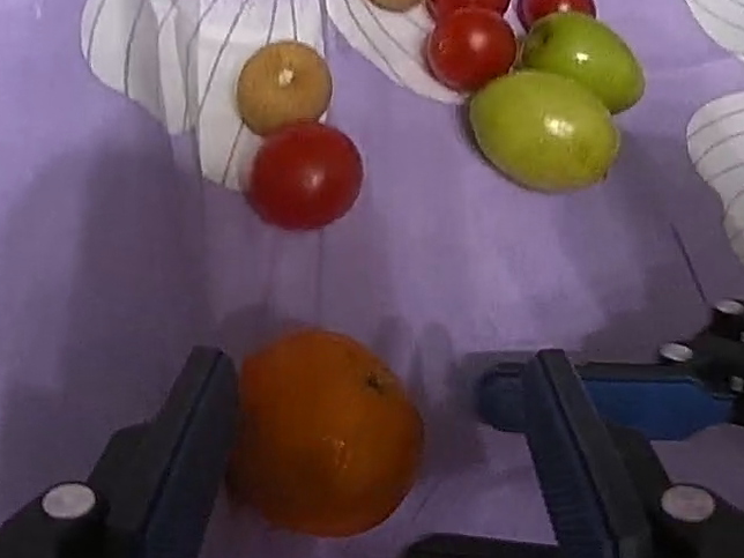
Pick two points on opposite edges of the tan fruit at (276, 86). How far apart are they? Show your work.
True size ≈ 2.7 cm
Endpoints: (236, 99), (329, 70)
Size in the image = √((329 - 236)² + (99 - 70)²) = 97 px
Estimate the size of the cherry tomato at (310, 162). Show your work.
True size ≈ 2.8 cm
Endpoints: (293, 230), (320, 123)
Size in the image = √((320 - 293)² + (230 - 123)²) = 110 px
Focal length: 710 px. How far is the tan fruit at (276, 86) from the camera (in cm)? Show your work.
Distance = focal length · true size / size in the image = 710 · 2.7 / 97 = 19.8 cm
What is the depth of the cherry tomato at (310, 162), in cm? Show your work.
Distance = focal length · true size / size in the image = 710 · 2.8 / 110 = 18.1 cm
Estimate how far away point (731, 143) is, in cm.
26.8
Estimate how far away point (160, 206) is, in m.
0.166
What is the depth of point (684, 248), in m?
0.235
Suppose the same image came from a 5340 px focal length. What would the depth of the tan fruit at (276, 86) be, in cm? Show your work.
Distance = focal length · true size / size in the image = 5340 · 2.7 / 97 = 148.6 cm
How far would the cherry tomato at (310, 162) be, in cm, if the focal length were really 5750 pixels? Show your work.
Distance = focal length · true size / size in the image = 5750 · 2.8 / 110 = 146.4 cm
